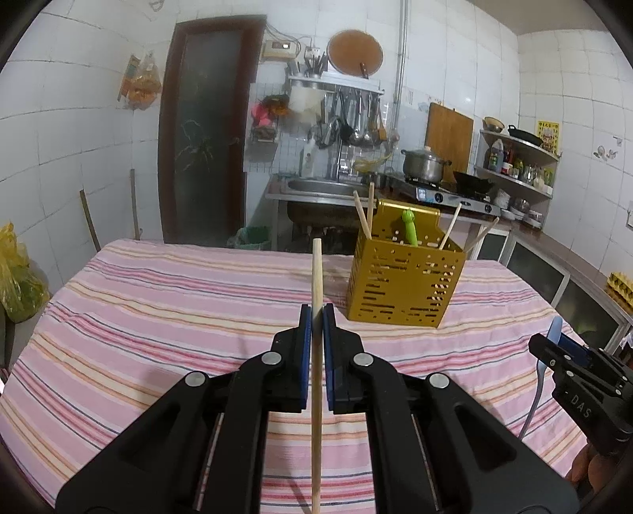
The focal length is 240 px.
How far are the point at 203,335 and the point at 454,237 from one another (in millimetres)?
1399

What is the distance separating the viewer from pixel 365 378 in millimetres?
70

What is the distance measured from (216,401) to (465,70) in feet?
7.40

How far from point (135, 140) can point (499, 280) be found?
6.805ft

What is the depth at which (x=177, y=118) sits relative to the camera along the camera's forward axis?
1.25 metres

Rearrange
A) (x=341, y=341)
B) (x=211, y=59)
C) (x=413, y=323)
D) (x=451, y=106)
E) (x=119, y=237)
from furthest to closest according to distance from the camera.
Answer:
(x=451, y=106)
(x=119, y=237)
(x=211, y=59)
(x=413, y=323)
(x=341, y=341)

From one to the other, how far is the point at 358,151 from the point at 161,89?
1418mm

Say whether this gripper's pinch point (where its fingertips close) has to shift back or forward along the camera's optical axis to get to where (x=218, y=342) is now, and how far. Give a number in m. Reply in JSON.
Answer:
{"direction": "forward", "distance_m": 0.138}

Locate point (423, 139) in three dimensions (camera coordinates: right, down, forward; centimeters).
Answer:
(76.5, -80.0, 149.2)

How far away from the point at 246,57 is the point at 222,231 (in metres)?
1.22

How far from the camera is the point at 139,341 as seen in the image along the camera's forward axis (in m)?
0.23

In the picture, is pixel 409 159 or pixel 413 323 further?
pixel 409 159

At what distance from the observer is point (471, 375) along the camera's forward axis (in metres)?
0.25

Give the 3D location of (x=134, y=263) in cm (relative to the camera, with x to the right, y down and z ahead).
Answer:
(-35.1, 2.2, 37.7)

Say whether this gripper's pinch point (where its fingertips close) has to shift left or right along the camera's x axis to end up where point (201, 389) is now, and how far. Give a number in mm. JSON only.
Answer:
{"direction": "left", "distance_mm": 34}

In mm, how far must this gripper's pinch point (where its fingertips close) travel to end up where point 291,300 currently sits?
242

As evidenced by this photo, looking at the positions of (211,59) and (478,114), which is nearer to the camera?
(211,59)

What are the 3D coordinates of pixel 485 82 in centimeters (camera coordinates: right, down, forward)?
(141.3, -141.7, 129.6)

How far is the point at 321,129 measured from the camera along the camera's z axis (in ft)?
4.35

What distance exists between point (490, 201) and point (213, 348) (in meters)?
2.26

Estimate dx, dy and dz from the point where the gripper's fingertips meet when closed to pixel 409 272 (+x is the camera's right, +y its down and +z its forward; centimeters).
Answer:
(12.4, -0.7, 17.8)

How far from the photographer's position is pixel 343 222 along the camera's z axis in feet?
3.85

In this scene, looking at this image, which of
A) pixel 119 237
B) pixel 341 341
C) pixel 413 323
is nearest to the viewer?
pixel 341 341

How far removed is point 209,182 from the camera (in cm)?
148.8

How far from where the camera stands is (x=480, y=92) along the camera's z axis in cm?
133.7

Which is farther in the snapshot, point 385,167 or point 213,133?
point 385,167

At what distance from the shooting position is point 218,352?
25.5 cm
